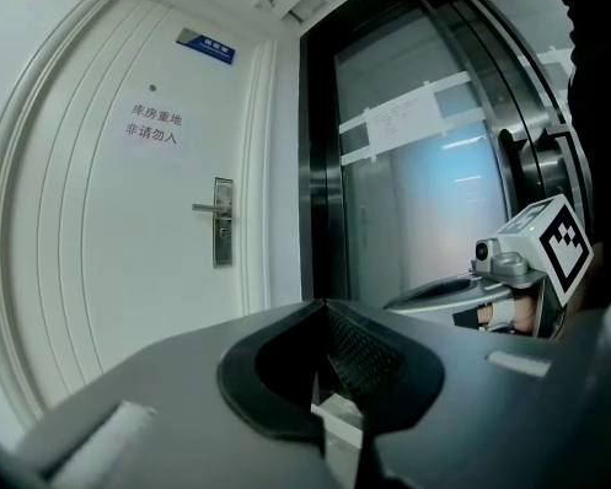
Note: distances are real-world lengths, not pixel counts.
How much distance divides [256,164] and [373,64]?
84.8 centimetres

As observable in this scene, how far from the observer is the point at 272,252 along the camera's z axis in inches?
30.55

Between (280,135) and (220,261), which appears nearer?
(220,261)

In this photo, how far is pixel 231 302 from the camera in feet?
2.24

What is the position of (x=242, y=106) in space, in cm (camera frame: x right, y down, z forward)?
(-30.8, -62.9, 69.7)

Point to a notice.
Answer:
(153, 124)

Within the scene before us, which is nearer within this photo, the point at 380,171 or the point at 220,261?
the point at 220,261

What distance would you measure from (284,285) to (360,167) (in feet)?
2.09

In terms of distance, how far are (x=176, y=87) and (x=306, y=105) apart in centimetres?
66.0

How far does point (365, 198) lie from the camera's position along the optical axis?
0.78m

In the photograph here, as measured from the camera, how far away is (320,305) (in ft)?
0.35

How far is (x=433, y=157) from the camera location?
1.799ft

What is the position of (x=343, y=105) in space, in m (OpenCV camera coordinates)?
(0.202, -0.767, 0.828)

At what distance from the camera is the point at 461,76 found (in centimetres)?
39.3

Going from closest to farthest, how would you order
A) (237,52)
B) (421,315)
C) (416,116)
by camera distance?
(421,315), (416,116), (237,52)

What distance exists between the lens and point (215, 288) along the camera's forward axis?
0.65 m

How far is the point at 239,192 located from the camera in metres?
0.69

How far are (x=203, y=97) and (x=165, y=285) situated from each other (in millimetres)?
731
